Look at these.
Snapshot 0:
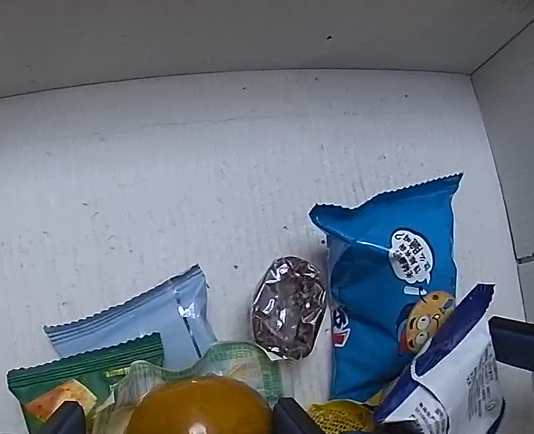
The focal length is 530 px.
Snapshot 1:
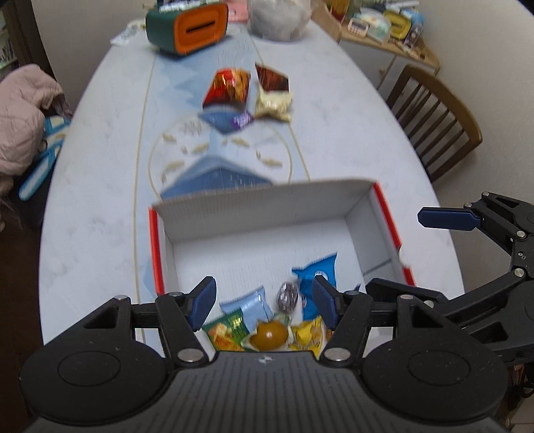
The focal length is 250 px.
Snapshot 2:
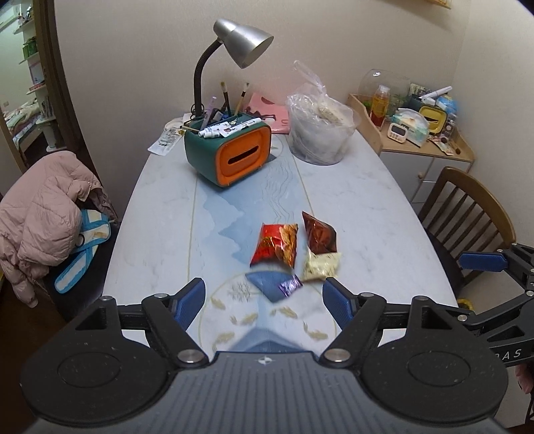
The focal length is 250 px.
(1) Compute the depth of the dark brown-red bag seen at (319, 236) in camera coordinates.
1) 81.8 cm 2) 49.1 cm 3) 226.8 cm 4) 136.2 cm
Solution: 2)
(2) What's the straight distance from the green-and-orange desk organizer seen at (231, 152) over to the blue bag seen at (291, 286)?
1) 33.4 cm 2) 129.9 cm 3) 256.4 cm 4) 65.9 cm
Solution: 1)
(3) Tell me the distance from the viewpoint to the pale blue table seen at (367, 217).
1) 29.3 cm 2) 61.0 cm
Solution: 2)
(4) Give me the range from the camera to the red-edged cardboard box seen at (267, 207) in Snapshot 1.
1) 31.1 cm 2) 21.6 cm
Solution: 1)
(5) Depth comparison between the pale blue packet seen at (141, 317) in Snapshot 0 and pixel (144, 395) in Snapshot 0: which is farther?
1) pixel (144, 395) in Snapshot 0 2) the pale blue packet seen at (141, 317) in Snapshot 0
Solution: 2)
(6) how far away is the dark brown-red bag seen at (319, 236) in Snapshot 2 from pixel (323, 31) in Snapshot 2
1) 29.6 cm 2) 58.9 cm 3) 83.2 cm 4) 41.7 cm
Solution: 3)
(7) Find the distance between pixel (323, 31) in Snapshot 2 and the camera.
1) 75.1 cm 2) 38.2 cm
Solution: 1)
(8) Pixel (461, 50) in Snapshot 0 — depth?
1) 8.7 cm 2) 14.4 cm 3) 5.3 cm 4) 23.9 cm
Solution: 4)
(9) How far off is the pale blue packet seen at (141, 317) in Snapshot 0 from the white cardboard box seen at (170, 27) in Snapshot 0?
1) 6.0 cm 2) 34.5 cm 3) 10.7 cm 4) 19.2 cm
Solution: 3)
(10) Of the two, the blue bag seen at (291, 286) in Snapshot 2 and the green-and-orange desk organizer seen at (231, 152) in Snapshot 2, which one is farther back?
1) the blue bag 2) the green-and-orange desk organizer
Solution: 2)
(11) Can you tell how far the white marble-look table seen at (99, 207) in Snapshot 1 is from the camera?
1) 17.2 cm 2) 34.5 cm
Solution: 2)
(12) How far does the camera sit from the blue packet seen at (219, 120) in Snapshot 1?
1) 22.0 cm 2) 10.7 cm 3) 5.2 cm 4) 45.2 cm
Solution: 4)
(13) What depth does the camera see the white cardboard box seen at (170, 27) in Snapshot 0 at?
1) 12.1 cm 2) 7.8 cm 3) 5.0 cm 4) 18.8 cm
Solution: 4)
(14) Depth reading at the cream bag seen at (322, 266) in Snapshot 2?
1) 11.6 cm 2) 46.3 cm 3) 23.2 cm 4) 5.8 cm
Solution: 2)
